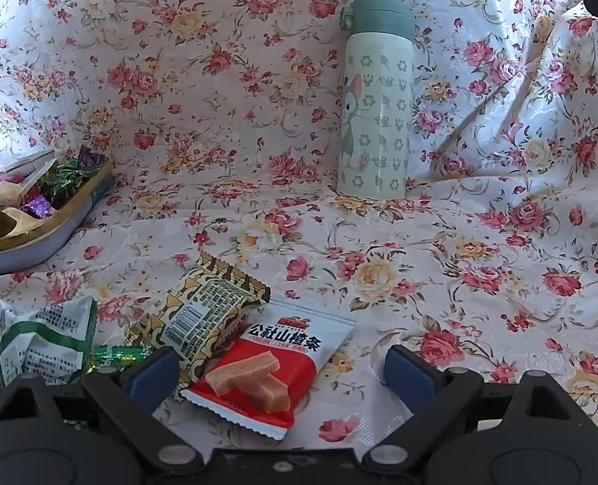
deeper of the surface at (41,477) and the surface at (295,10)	the surface at (295,10)
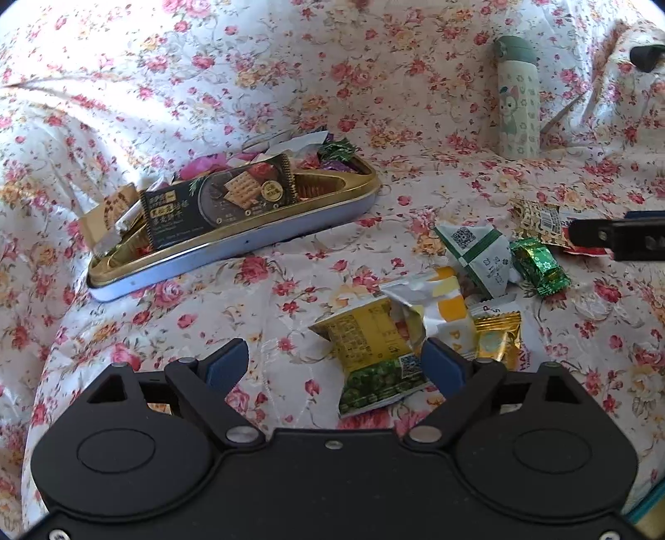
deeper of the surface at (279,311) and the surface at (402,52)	the surface at (402,52)
